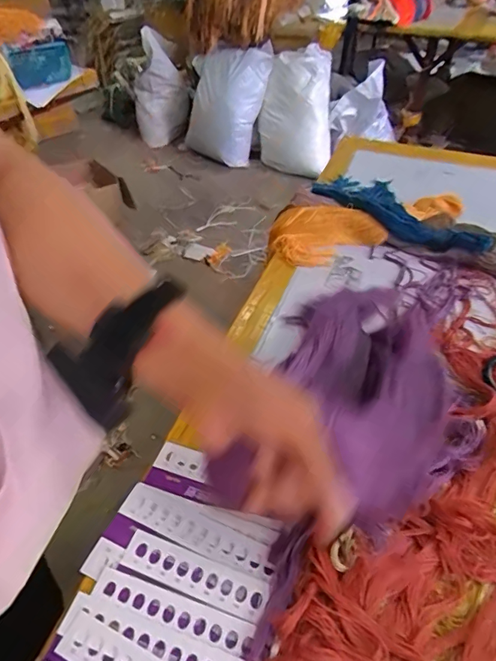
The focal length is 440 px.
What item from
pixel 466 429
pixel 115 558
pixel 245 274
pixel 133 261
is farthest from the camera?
pixel 245 274

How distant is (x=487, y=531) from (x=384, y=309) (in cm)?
29.6

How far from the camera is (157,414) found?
1241 millimetres

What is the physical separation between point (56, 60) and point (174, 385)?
5.697ft

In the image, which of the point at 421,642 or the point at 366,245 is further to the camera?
the point at 366,245

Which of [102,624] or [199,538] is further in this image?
[199,538]

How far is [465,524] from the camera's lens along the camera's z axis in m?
0.378

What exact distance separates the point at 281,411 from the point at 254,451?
37mm

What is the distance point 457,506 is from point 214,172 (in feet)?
8.433

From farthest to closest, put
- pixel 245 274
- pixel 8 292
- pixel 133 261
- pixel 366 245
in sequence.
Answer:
pixel 245 274
pixel 366 245
pixel 133 261
pixel 8 292

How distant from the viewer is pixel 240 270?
189.6 centimetres

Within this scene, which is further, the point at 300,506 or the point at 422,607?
the point at 422,607

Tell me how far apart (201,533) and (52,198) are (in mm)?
307

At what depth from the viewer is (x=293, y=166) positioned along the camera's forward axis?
262.2 cm

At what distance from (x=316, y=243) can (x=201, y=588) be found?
555 millimetres

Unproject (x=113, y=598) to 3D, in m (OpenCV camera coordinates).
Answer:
(-0.111, 0.220, 0.361)

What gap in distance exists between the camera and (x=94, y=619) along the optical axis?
349 mm

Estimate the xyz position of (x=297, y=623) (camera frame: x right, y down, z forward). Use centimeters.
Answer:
(3.8, 22.6, 33.8)

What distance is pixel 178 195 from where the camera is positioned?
2487 millimetres

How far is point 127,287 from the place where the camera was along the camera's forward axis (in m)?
0.304

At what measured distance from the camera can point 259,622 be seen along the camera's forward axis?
351mm

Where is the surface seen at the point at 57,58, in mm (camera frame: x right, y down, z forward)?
(-675, -966, 1557)

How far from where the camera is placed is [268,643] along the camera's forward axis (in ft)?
1.116
